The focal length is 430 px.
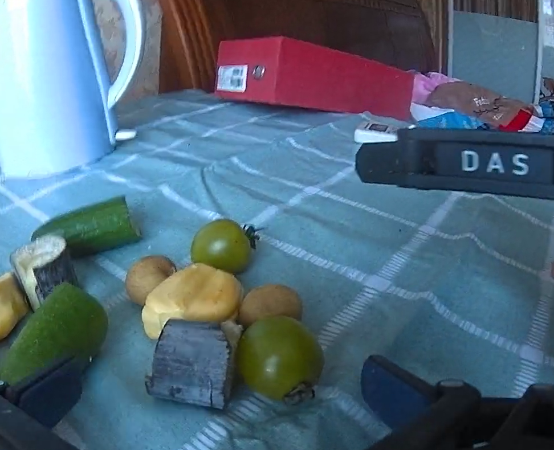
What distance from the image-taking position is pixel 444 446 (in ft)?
0.239

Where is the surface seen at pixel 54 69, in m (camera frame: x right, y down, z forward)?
(-0.233, -0.173, 0.390)

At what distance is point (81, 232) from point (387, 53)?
5.548 feet

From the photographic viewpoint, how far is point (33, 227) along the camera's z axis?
30.7cm

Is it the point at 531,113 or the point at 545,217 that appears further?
the point at 531,113

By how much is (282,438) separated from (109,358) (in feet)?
0.308

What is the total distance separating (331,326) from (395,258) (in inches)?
3.27

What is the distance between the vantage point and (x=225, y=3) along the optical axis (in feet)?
2.991

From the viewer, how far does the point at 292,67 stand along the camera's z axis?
1.838 ft

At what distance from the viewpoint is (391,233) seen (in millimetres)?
303

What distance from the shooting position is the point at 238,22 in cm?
94.8

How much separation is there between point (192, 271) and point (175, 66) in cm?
74.9

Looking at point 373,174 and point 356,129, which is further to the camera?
point 356,129

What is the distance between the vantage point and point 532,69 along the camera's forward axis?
2.562 meters

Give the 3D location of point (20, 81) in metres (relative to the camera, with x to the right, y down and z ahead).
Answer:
(-0.270, -0.161, 0.380)

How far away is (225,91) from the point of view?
0.663 meters

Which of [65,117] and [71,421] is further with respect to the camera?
[65,117]

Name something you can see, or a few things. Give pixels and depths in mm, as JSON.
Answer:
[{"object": "grey-black cut chunk", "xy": [191, 364], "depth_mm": 152}, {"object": "blue kettle", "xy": [48, 70], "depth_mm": 387}, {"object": "checked teal cloth", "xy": [350, 246], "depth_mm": 285}]
